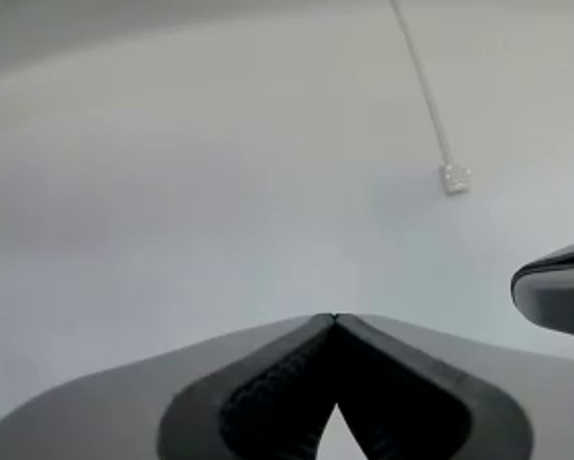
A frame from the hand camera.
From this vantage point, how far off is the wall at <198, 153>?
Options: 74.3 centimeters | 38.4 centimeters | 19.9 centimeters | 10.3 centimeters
74.3 centimeters
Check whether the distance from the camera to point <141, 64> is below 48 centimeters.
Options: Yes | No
No
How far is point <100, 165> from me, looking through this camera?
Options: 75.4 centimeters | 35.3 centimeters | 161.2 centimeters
75.4 centimeters
